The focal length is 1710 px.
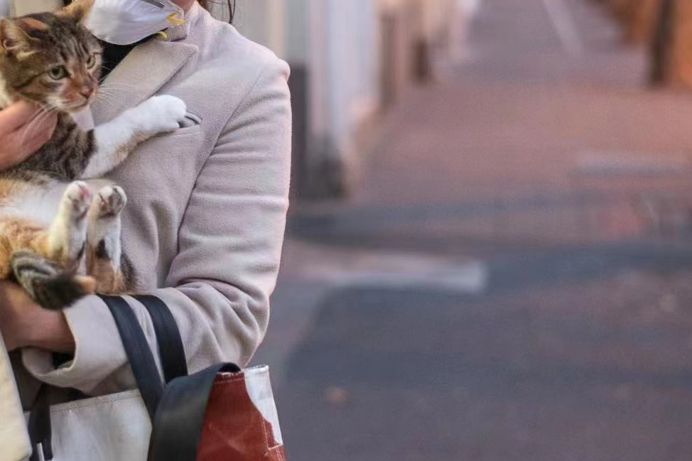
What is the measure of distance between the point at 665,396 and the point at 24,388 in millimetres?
5539

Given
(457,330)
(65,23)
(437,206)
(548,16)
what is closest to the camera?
(65,23)

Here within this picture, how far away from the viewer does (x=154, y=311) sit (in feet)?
7.54

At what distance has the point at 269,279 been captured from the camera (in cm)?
247

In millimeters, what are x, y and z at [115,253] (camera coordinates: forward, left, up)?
(2347, 317, -33)

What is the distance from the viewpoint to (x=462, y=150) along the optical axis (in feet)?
51.6

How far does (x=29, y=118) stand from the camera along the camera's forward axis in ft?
7.41

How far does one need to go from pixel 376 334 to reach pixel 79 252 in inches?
252

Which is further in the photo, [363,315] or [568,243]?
[568,243]

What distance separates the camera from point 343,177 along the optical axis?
1280 cm

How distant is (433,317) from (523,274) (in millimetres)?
1274

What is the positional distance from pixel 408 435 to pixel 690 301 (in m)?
2.98

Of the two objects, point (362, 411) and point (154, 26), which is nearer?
point (154, 26)

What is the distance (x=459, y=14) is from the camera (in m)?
32.8

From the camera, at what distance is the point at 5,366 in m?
2.20

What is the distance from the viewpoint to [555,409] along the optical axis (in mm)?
7320

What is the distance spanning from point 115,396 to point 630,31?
1083 inches

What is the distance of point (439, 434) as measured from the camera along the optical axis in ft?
22.8

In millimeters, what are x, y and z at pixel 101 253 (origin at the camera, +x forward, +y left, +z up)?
(2322, 333, -31)

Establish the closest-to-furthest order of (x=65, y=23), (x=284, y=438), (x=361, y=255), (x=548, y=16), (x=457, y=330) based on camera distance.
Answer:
(x=65, y=23) → (x=284, y=438) → (x=457, y=330) → (x=361, y=255) → (x=548, y=16)

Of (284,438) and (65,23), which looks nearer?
(65,23)

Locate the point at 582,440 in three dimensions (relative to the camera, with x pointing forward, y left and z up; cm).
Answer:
(688, -93, -83)

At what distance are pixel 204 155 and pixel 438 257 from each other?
8.17 metres
